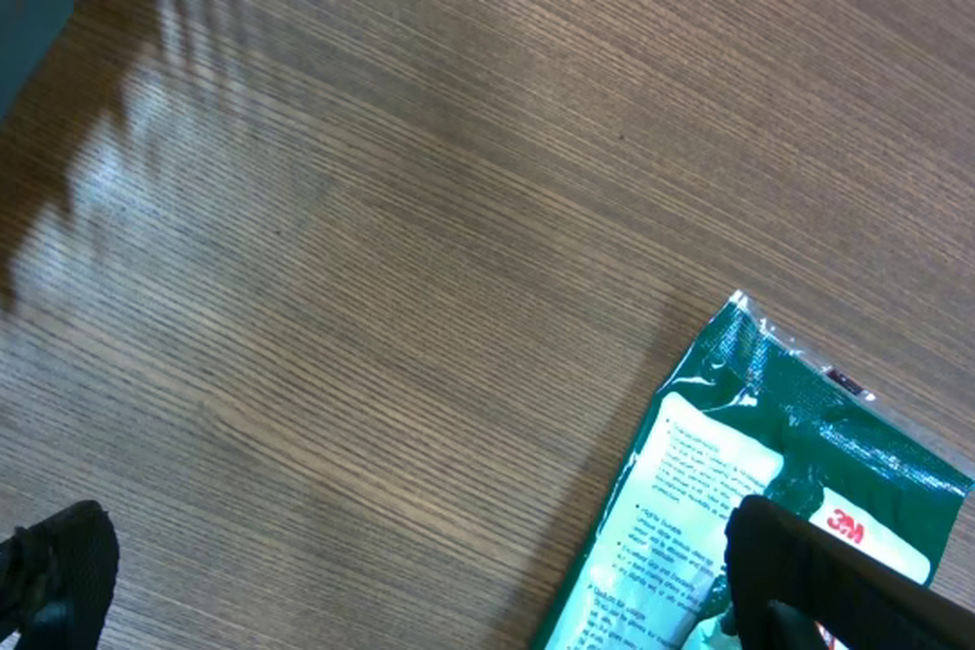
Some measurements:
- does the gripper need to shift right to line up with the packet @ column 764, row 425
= yes
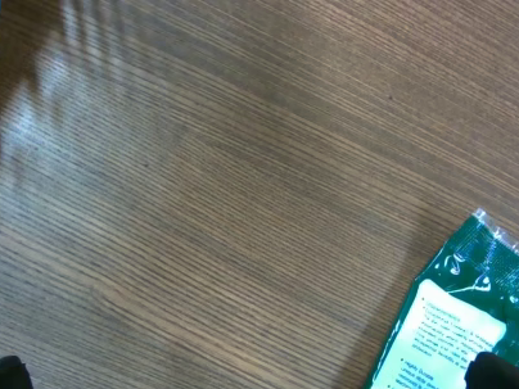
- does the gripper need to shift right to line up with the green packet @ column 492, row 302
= yes
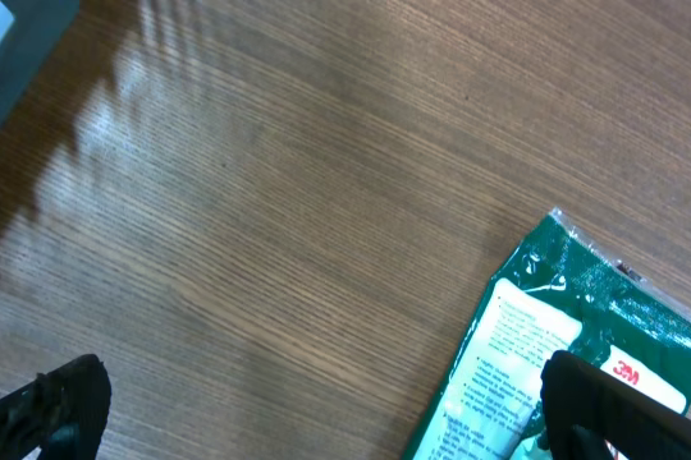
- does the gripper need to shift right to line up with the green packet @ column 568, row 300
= yes
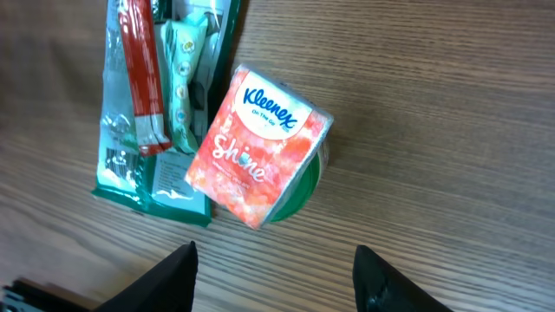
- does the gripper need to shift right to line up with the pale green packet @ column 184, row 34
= no
